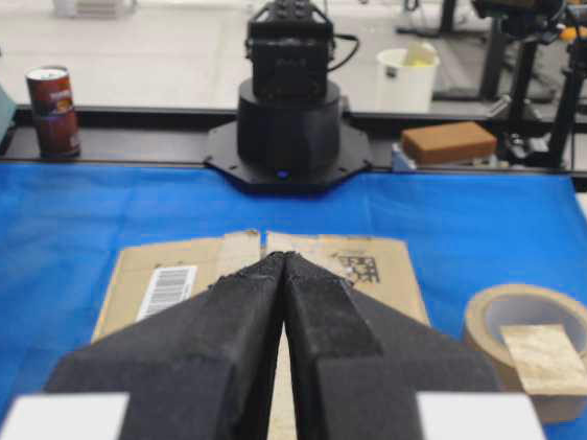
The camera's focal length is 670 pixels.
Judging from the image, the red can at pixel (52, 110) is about 11.7cm long.
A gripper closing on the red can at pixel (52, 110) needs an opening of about 5.2cm.
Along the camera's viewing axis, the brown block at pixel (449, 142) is 83.2cm out.
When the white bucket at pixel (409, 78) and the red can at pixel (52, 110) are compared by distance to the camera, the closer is the red can.
